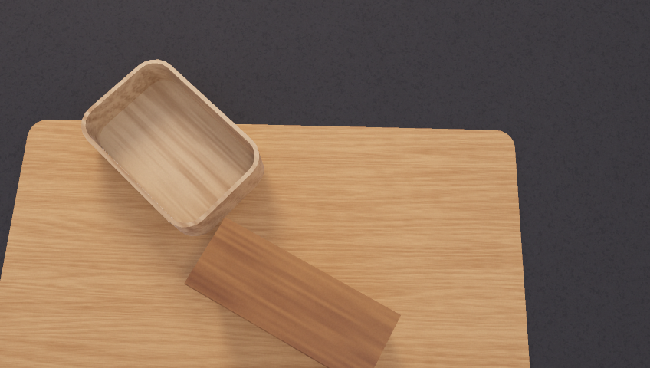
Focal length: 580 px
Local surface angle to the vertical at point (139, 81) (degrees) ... 0 degrees
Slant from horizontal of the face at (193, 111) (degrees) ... 0 degrees
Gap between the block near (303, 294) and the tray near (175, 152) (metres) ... 0.024 m
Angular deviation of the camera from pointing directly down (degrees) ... 17 degrees
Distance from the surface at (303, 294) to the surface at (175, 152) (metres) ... 0.153 m
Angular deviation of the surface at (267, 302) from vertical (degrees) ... 90 degrees
